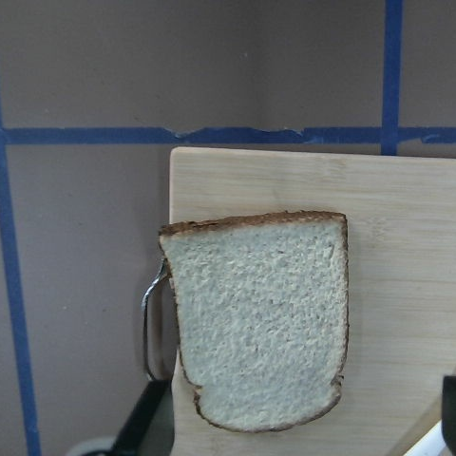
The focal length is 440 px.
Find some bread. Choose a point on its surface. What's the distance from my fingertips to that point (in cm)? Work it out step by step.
Where the fingertips would meet: at (304, 387), depth ~ 16.0 cm
Bread: at (260, 280), depth ~ 23.5 cm
Forward = object depth - fingertip depth = 23.5 - 16.0 = 7.5 cm
Right of the fingertips ~ -1.8 cm
Down from the fingertips ~ -3.0 cm
Straight-line distance = sqrt(forward**2 + right**2 + down**2) = sqrt(7.5**2 + (-1.8)**2 + (-3.0)**2) = 8.3 cm
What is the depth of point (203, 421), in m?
0.279
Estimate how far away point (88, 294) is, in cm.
27.6
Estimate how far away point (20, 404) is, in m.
0.295
